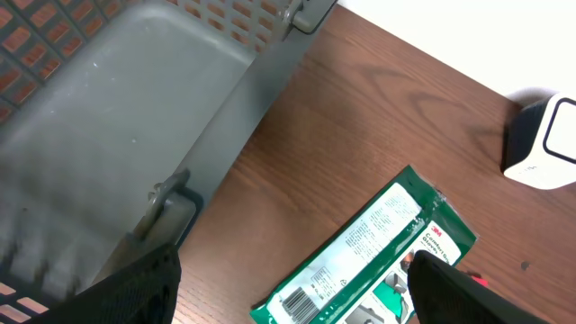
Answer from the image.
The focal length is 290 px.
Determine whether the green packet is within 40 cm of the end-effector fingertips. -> yes
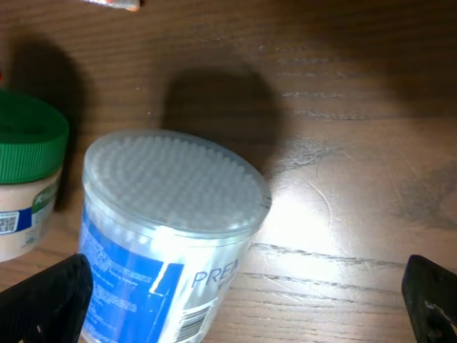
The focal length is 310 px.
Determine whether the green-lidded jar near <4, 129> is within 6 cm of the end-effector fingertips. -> no
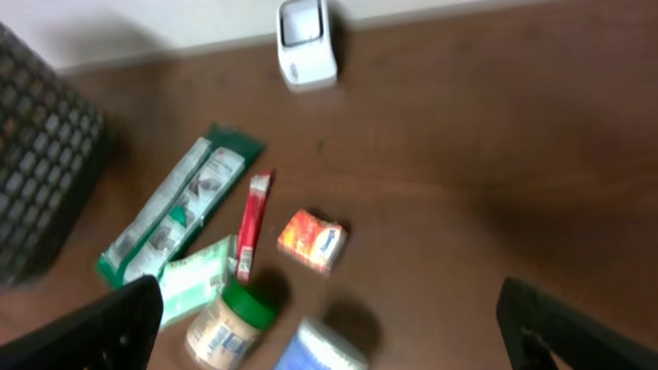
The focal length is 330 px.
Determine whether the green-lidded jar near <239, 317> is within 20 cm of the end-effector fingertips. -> no
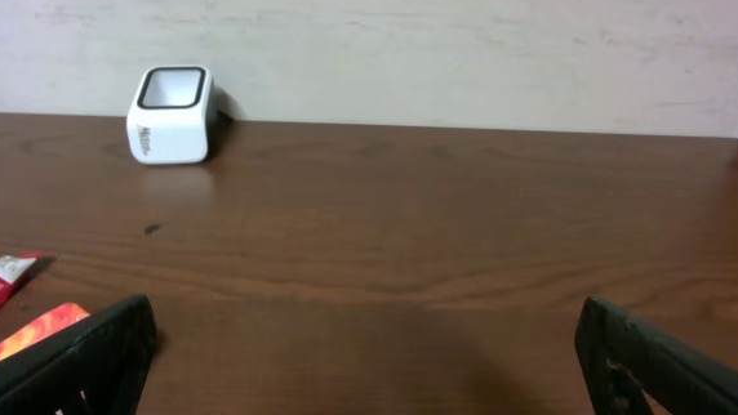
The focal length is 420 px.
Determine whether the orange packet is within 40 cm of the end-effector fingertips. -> yes
